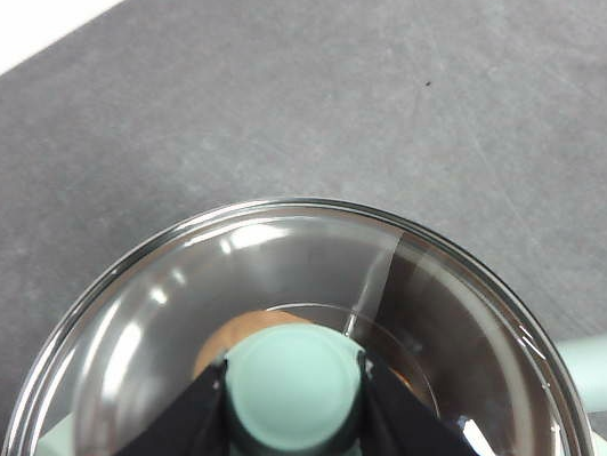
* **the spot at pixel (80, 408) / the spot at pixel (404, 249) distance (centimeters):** 11.5
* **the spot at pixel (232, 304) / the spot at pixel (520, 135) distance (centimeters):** 32.1
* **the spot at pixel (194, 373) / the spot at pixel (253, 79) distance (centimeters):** 32.9
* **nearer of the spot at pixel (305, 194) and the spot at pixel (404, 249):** spot at pixel (404, 249)
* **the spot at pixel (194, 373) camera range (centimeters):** 17.1
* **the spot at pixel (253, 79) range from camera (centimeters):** 44.9
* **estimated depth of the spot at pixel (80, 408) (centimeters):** 15.2
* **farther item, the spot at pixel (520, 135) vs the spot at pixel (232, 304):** spot at pixel (520, 135)
